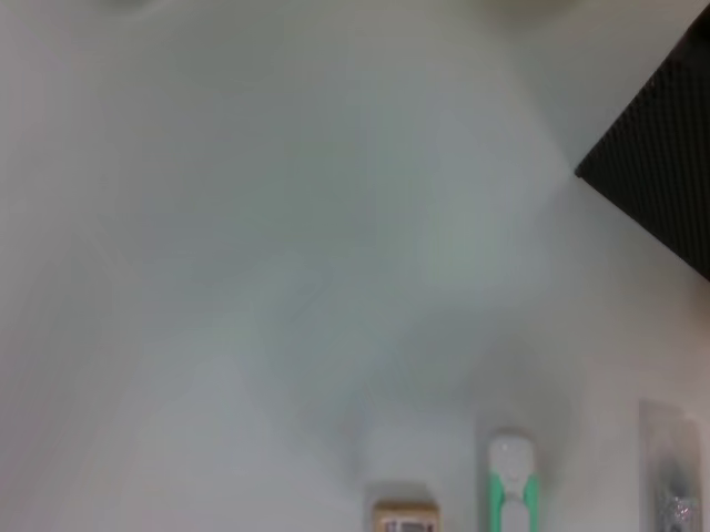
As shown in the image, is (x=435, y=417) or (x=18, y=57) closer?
(x=435, y=417)

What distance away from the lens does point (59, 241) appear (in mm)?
255

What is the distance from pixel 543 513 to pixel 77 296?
7.16 inches

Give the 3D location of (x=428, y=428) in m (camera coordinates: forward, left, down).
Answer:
(0.230, -0.023, 0.055)

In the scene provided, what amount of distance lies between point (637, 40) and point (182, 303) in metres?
0.19

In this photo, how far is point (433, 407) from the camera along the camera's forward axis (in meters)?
0.23

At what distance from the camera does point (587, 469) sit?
0.22m

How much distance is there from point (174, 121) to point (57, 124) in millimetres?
47

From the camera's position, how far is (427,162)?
24.5 centimetres

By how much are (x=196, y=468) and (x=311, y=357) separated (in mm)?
55

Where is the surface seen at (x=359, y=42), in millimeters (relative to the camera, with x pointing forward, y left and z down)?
(255, 1, -85)

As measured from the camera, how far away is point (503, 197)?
0.788 feet

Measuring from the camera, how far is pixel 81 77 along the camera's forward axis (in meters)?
0.26

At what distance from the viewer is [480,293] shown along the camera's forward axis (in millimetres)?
236

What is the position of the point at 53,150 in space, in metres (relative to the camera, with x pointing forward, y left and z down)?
(0.261, 0.119, -0.045)

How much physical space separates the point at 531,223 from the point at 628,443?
3.16 inches

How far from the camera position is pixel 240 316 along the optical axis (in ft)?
0.80

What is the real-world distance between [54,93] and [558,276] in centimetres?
20.3

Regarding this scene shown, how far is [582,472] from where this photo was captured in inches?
8.82

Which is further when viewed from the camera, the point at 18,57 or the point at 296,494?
the point at 18,57

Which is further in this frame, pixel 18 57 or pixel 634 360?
pixel 18 57
